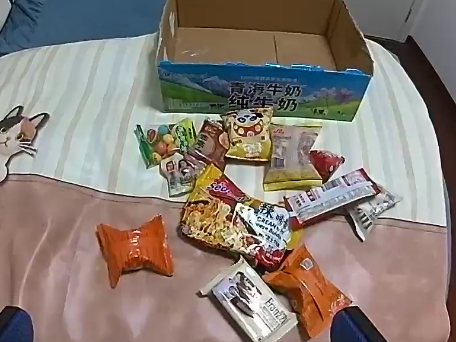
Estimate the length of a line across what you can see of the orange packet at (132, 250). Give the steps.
Real size ~ 8.3 cm
Opposite edges: (104, 256), (167, 243)
Size in the image = sqrt((167 - 104)**2 + (256 - 243)**2) = 64 px
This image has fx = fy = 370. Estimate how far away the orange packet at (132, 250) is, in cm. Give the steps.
Depth = focal length * real size / size in the image = 370 * 8.3 / 64 = 48.0 cm
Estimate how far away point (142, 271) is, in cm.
46.0
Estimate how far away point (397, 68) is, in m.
0.613
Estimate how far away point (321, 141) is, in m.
0.522
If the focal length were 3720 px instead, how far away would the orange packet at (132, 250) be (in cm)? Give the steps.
Depth = focal length * real size / size in the image = 3720 * 8.3 / 64 = 482.4 cm
